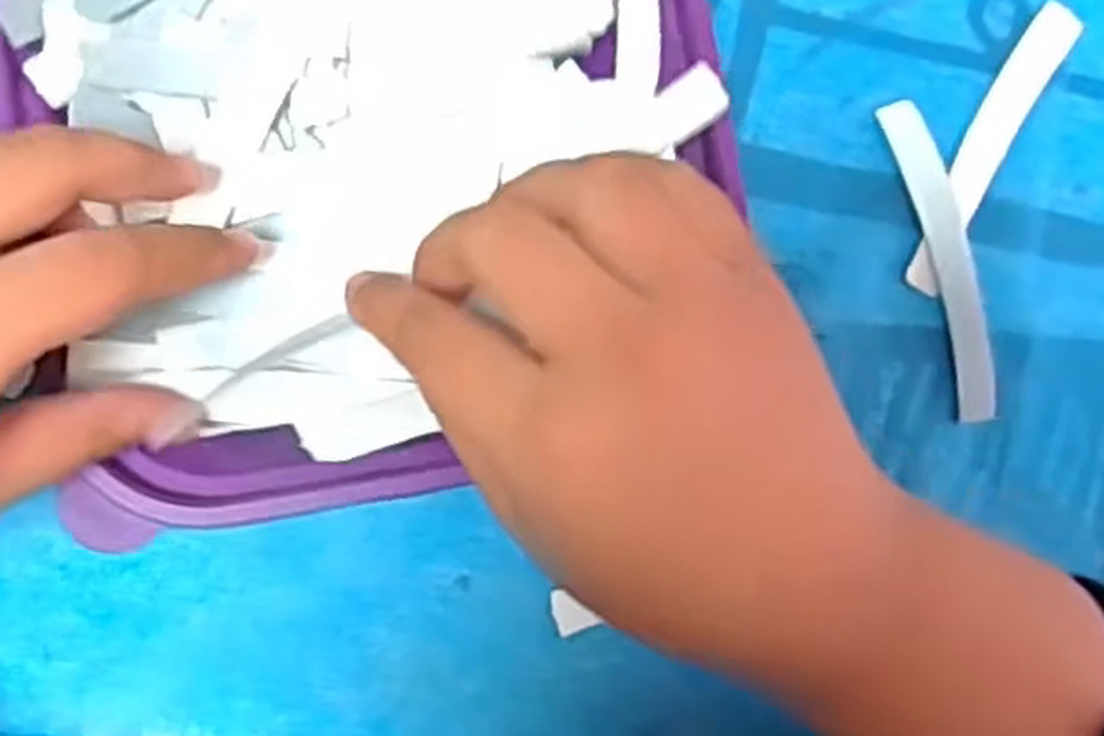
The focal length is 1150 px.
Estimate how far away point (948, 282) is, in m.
0.346
